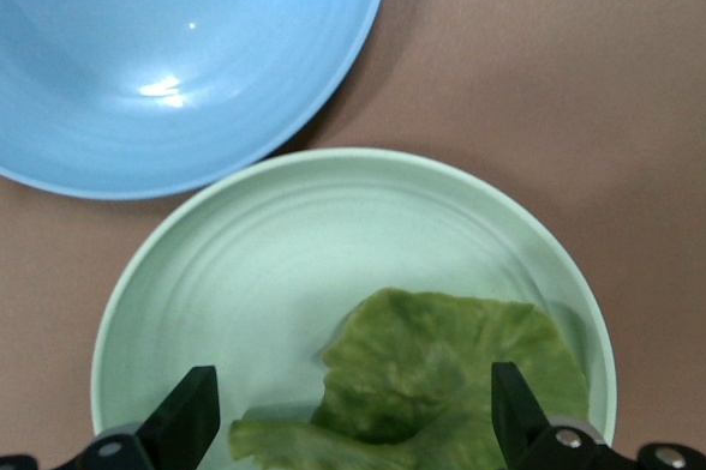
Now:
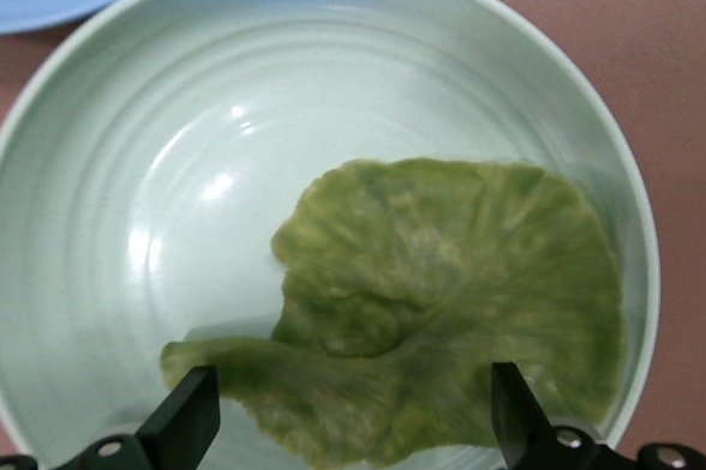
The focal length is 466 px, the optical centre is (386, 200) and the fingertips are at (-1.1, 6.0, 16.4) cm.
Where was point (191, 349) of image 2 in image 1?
[251, 428]
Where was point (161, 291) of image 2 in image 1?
[227, 378]
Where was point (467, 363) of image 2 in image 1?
[467, 447]
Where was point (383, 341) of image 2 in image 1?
[402, 427]
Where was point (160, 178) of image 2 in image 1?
[232, 290]
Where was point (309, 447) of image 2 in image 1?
out of view
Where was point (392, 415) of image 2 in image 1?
out of view
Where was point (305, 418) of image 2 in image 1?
out of view
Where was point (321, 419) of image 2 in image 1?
out of view
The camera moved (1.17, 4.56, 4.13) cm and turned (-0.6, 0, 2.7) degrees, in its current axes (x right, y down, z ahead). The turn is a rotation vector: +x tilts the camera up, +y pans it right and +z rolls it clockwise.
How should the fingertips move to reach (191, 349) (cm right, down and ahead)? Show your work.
Same point in image 1: (251, 428)
Lens distortion: small
Without the rotation = (251, 428) rotated by (0.6, 0, -2.7) degrees = (262, 428)
Parallax in y = 428 - 349 = 79 px
Pixels from centre = 428 - 200 = 228 px
Depth = (focal length * move down - pixels from centre * move ahead) / parallax = (466 * 4.56 - 228 * 4.13) / 79 = (2124.96 - 941.64) / 79 = 1183.32 / 79 = 15.0 cm
Right of the camera = (x - centre x) * depth / focal length = (191 - 386) * 15.0 / 466 = -6.3 cm
Down from the camera = (y - centre y) * depth / focal length = (349 - 200) * 15.0 / 466 = 4.8 cm
From the fingertips = (right, down, depth) - fingertips = (-6.3, 4.8, 15.0) - (-1.1, 6.0, 16.4) = (-5.2, -1.2, -1.4) cm
Between the fingers? no
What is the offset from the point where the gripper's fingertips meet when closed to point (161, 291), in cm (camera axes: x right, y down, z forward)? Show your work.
Same point in image 1: (227, 378)
Lens distortion: small
Without the rotation = (227, 378) rotated by (0.6, 0, -2.7) degrees = (236, 380)
Parallax in y = 380 - 291 = 89 px
Pixels from centre = 380 - 200 = 180 px
Depth = (focal length * move down - pixels from centre * move ahead) / parallax = (466 * 4.56 - 180 * 4.13) / 89 = (2124.96 - 743.4) / 89 = 1381.56 / 89 = 15.5 cm
Right of the camera = (x - centre x) * depth / focal length = (161 - 386) * 15.5 / 466 = -7.5 cm
Down from the camera = (y - centre y) * depth / focal length = (291 - 200) * 15.5 / 466 = 3.0 cm
From the fingertips = (right, down, depth) - fingertips = (-7.5, 3.0, 15.5) - (-1.1, 6.0, 16.4) = (-6.4, -3.0, -0.9) cm
Between the fingers? no
